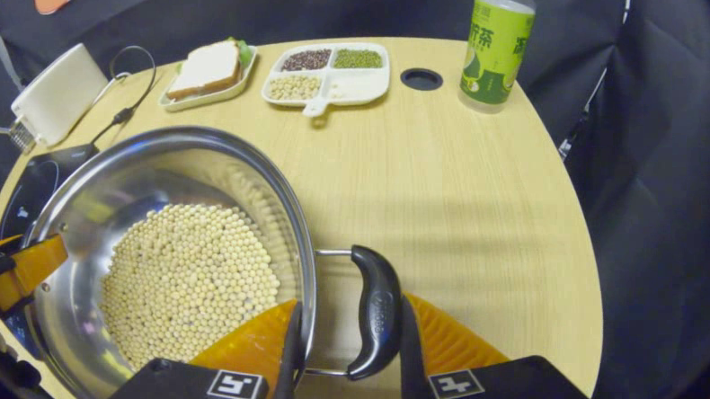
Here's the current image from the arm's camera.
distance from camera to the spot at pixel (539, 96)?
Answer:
0.598 metres
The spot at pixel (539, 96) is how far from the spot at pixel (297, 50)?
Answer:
0.611 metres
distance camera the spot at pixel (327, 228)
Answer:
0.235 metres
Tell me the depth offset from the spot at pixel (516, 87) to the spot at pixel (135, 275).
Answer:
-0.136 metres
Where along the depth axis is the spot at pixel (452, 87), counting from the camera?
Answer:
0.332 metres
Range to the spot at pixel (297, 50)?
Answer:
0.392 metres
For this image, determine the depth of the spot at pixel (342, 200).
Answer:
0.249 metres
